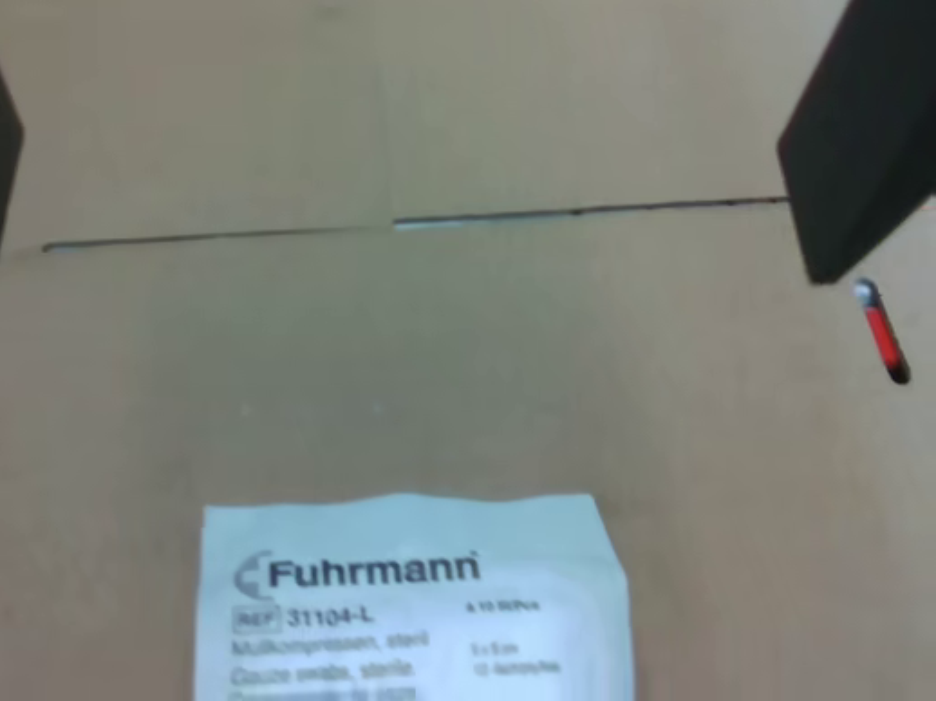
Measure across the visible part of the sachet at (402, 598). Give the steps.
True span ≈ 8.5 cm
Edge pixels: (197, 598), (629, 598)
Span in pixels = 629 - 197 = 432 px
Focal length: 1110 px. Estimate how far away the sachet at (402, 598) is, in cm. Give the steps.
Depth = focal length · true span / span in pixels = 1110 · 8.5 / 432 = 21.8 cm
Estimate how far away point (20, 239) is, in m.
0.264
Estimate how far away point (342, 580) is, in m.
0.220
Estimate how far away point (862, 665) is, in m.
0.218
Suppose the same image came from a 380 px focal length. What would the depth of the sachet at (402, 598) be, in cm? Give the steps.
Depth = focal length · true span / span in pixels = 380 · 8.5 / 432 = 7.5 cm
